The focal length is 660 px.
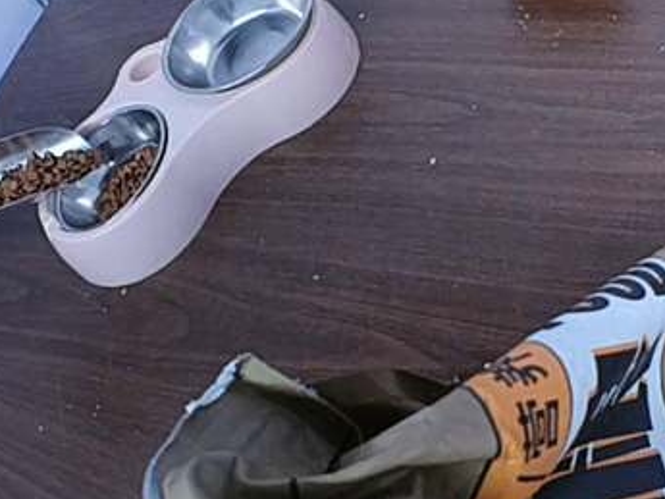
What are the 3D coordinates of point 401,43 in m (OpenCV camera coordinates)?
(0.057, -0.168, 0.513)

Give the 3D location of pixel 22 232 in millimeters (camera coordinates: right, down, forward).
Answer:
(-296, -20, 577)

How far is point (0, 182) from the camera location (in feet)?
1.46

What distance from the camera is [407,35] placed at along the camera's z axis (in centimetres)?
51.6

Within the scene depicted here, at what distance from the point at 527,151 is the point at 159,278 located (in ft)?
0.92

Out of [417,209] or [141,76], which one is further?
[141,76]

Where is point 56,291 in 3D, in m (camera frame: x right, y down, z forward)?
(-0.232, 0.034, 0.518)

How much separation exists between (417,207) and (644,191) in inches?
5.89

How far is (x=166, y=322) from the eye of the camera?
1.508 feet

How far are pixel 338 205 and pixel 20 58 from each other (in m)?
0.55

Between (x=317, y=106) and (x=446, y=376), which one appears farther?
(x=317, y=106)

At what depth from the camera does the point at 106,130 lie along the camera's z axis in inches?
20.52

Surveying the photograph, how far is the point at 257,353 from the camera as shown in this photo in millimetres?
421

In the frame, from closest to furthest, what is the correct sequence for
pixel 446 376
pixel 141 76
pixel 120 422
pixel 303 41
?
pixel 446 376
pixel 120 422
pixel 303 41
pixel 141 76

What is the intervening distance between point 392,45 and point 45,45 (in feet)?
1.58

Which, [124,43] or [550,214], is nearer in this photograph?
[550,214]

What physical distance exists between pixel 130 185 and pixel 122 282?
7.7cm

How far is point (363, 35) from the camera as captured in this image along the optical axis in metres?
0.53

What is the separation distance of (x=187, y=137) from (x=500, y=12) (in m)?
0.27

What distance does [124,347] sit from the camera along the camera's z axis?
46.2 cm

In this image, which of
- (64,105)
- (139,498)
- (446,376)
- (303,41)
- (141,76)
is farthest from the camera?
(64,105)

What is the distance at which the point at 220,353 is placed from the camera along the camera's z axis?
431 millimetres

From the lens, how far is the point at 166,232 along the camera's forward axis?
47.5cm
